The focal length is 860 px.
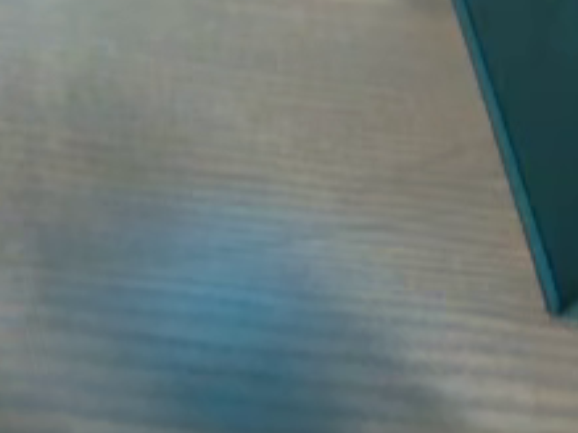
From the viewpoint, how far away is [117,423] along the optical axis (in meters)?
0.208

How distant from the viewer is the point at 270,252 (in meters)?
0.245

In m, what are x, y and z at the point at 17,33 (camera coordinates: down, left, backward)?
(-0.059, 0.088, -0.266)

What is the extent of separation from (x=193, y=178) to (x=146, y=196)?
0.016m

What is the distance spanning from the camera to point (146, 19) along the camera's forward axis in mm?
282

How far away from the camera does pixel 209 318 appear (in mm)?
230

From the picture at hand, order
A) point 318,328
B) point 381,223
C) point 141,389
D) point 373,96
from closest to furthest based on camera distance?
point 141,389 → point 318,328 → point 381,223 → point 373,96

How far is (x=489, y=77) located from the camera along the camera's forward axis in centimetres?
29.8

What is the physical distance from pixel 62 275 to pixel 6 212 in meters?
0.025

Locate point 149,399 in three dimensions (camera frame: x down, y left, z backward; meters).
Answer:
(0.045, 0.035, -0.213)

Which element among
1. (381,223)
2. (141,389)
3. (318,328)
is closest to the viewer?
(141,389)

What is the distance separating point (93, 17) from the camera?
0.277 m

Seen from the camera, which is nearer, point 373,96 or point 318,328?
point 318,328

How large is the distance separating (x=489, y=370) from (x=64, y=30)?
0.166 m

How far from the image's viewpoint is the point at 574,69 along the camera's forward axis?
25.0 cm

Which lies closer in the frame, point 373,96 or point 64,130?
point 64,130

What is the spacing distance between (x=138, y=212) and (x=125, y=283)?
2.3cm

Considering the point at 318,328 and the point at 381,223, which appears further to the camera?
the point at 381,223

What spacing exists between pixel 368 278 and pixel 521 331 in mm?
46

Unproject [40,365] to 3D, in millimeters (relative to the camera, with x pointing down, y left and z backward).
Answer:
(37, 62, -211)

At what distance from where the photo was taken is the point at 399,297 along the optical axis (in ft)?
0.813

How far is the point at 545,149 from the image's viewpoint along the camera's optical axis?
0.862ft

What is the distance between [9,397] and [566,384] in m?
0.149
